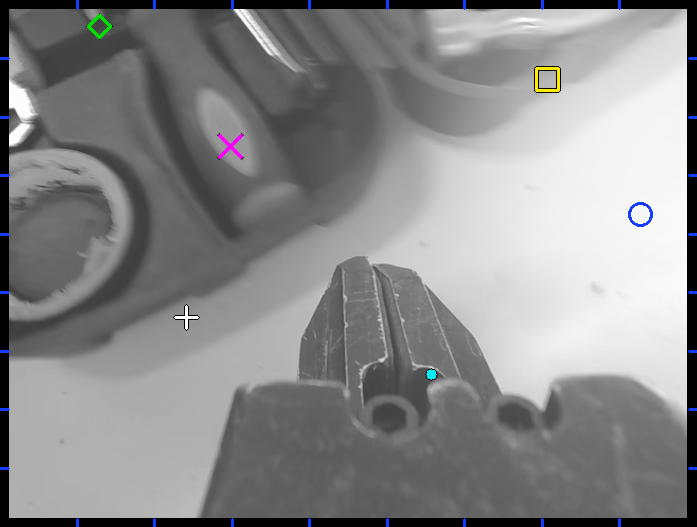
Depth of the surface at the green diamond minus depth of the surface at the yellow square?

21 mm

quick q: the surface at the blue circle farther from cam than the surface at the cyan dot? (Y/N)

Y

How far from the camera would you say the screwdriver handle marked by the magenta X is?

127 mm

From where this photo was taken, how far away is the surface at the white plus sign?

136 mm

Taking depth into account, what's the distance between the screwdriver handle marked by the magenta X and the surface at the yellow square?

100 mm

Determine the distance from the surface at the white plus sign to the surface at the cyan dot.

97 mm

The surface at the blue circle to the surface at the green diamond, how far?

204 mm

